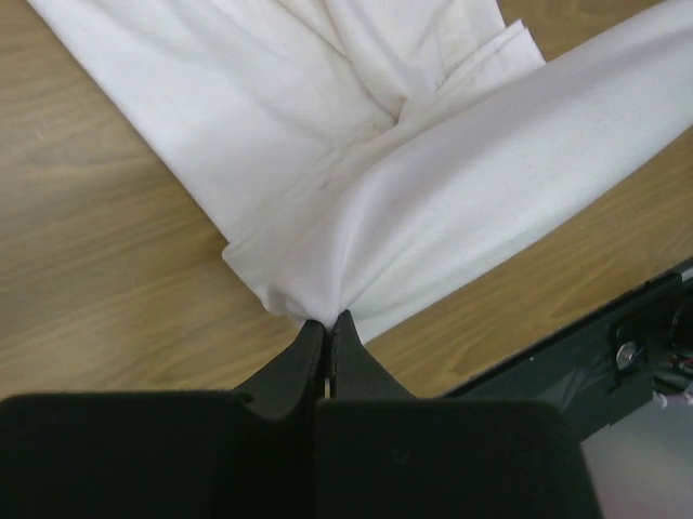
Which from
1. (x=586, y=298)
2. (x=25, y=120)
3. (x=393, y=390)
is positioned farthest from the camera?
(x=586, y=298)

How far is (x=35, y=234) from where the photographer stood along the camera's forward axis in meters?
0.215

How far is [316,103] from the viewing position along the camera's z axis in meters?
0.254

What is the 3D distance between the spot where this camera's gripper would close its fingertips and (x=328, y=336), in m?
0.031

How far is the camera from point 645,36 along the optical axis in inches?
6.81

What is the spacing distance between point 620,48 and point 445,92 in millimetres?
111

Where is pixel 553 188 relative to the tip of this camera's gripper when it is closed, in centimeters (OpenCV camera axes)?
(8.3, -4.7, 0.8)

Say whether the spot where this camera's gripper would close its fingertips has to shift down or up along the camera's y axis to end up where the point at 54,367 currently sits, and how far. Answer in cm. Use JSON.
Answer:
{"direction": "down", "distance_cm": 3.8}

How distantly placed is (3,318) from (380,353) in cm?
22.6

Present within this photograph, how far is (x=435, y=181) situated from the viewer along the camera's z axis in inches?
5.96

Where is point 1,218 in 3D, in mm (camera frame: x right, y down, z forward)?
(-173, -23, 208)

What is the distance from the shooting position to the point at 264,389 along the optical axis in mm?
79

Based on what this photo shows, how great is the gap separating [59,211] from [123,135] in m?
0.051

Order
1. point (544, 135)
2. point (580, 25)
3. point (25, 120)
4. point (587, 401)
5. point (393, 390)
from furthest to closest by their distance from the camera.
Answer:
point (587, 401) → point (580, 25) → point (25, 120) → point (544, 135) → point (393, 390)

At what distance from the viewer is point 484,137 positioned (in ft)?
0.519

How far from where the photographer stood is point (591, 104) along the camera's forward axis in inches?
6.36

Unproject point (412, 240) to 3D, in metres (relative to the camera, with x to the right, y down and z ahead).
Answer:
(0.022, -0.008, 0.148)

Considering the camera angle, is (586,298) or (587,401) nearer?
(586,298)

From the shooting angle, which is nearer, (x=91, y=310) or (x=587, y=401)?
(x=91, y=310)

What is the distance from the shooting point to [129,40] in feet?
0.697

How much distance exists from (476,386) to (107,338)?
0.276 meters

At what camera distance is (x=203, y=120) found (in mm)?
233

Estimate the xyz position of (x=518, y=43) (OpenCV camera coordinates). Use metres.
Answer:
(0.113, -0.148, 0.280)

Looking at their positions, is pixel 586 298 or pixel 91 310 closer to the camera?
pixel 91 310

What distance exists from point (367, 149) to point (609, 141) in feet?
0.443

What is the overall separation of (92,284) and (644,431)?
1.826ft

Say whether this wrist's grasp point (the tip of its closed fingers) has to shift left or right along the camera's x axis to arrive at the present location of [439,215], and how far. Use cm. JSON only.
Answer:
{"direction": "right", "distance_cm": 3.8}
